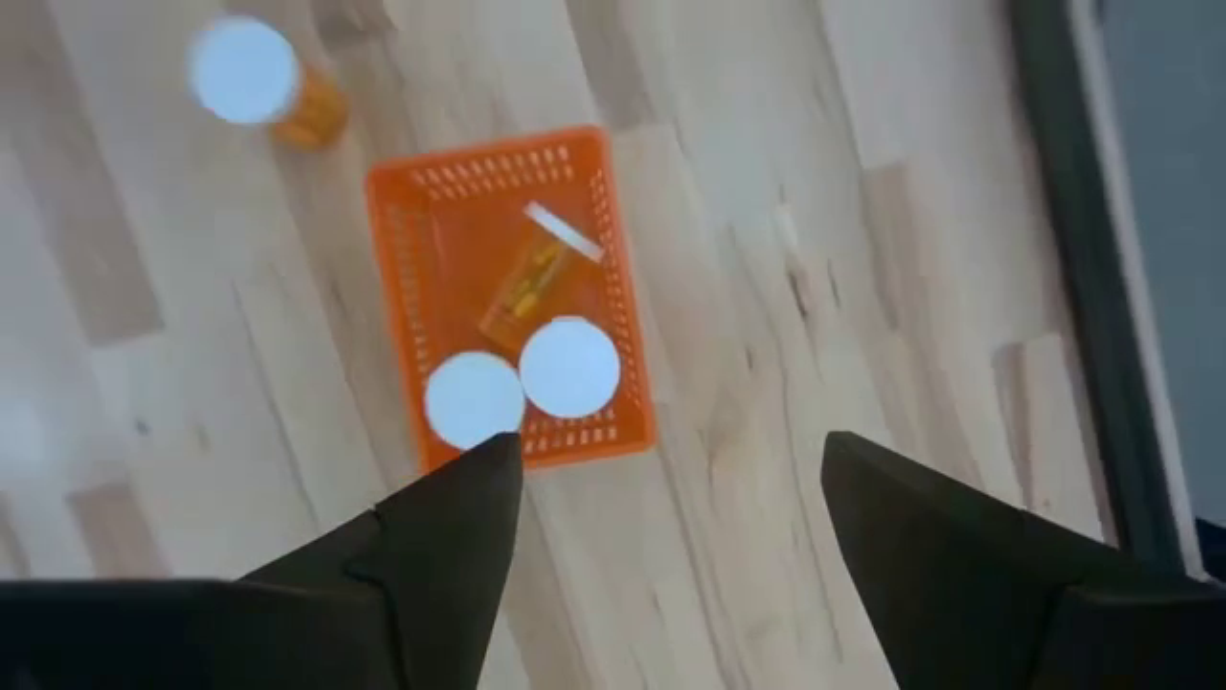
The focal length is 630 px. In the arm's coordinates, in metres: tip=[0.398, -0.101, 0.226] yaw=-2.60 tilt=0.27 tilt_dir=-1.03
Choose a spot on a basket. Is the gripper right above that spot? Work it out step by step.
Basket: pixel (502, 305)
Going straight down, the gripper lands at: (634, 354)
Error right in the image ≈ -0.071 m
Error up in the image ≈ 0.022 m
Image right, in the arm's axes = (cos(yaw), sin(yaw)) = (cos(-2.60), sin(-2.60)) = (-0.857, -0.516)
Image up, in the arm's axes = (-sin(yaw), cos(yaw)) = (0.516, -0.857)
Move = error right × image right + error up × image up = -0.071 × (-0.857, -0.516) + 0.022 × (0.516, -0.857) = (0.072, 0.018) m
Target = tip + move = (0.398, -0.101) + (0.072, 0.018) = (0.470, -0.083) m
Length of the move = √(0.072² + 0.018²) = 0.074 m
Lined up (within 0.02 m)? 0.074 ≥ 0.02, so no
